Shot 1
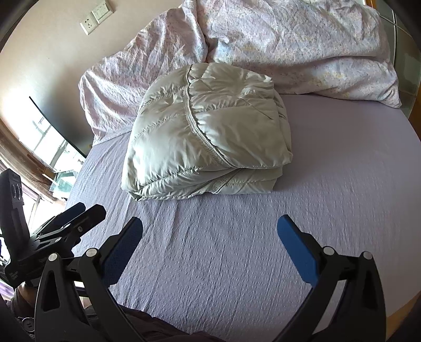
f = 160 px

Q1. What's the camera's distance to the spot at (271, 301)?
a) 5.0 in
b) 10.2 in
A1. a

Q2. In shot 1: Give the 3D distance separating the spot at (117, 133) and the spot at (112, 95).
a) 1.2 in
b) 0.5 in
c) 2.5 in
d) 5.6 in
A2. d

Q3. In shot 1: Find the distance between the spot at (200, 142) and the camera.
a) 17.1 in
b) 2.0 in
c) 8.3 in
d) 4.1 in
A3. c

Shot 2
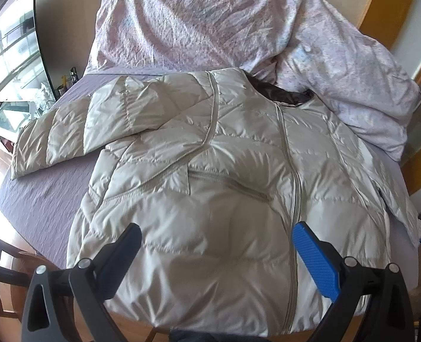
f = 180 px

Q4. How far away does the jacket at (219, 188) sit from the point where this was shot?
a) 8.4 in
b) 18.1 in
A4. a

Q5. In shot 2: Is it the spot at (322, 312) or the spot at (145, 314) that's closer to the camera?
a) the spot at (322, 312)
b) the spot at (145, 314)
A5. b

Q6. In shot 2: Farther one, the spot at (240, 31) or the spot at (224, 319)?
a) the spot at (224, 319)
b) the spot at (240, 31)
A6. b

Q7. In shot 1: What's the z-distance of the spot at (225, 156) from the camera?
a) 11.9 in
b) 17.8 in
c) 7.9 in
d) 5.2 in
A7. c

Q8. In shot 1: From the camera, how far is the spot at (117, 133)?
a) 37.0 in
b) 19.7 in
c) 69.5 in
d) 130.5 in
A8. b

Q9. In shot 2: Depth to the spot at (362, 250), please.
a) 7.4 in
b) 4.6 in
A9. a

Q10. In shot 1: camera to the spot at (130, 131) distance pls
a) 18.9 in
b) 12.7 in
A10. a

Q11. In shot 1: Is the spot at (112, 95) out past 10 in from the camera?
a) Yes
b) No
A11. a

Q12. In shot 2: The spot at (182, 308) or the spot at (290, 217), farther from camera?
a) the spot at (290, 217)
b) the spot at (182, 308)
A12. a

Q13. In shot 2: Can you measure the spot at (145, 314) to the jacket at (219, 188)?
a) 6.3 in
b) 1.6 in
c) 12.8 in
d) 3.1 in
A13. a

